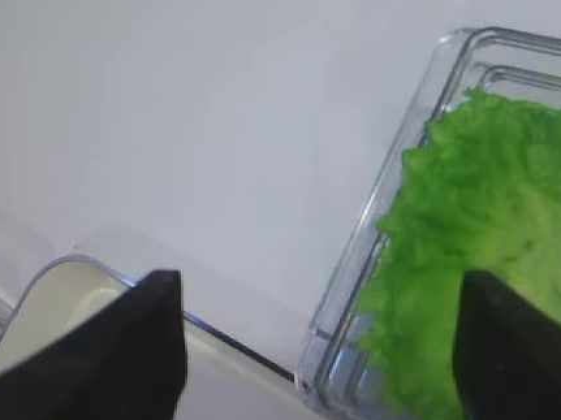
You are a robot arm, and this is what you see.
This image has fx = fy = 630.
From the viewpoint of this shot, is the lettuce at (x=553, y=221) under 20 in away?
yes

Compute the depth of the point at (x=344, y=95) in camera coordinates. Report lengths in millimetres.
about 313 mm

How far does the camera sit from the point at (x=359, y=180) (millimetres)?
about 293 mm

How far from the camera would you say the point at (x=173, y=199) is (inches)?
about 13.4 in

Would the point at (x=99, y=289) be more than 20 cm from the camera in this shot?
yes

